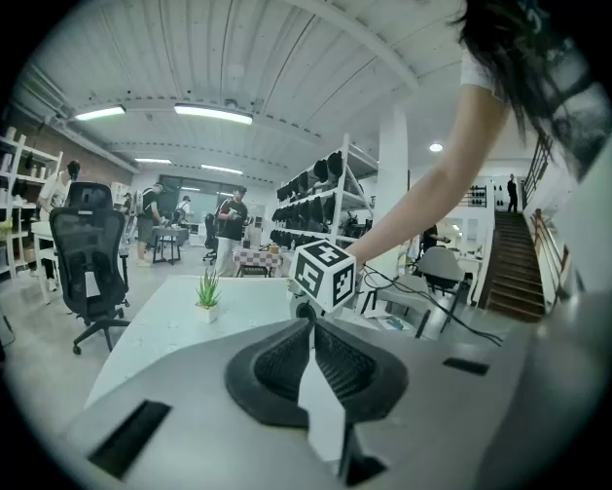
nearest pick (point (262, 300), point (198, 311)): point (198, 311)
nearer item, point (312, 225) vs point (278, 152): point (312, 225)
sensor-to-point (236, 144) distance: 310 cm
